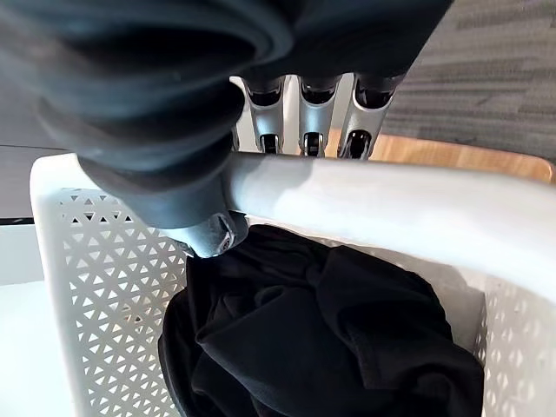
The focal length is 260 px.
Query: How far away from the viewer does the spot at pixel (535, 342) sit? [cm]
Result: 8.1 centimetres
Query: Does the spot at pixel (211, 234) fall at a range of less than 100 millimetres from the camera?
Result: yes
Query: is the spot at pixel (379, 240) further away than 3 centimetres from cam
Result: yes
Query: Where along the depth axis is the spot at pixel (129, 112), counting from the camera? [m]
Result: 0.040 metres
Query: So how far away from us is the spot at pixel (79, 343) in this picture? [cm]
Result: 18.4 centimetres
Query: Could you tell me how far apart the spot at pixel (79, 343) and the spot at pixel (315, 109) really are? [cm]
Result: 22.1 centimetres
